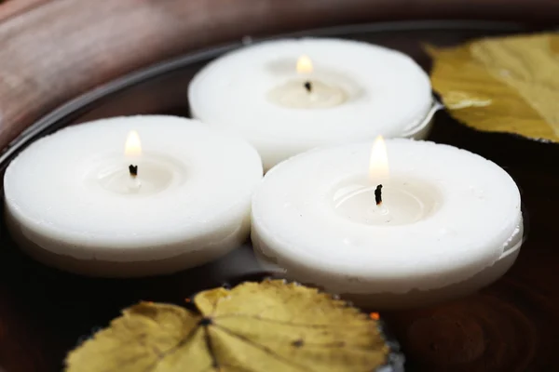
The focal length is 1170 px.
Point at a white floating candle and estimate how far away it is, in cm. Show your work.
Position in the image: (389, 222)
Opposite edges: (253, 217), (520, 226)
Size in pixels = sqrt((520 - 253)^2 + (226 - 217)^2) = 267 px
True size ≈ 4.4 cm
Depth = focal length * true size / size in pixels = 1170 * 4.4 / 267 = 19.3 cm
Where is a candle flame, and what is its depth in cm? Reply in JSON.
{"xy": [378, 161], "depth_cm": 20.2}
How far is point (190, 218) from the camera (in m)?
0.193
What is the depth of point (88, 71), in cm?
24.4
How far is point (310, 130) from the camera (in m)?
0.220
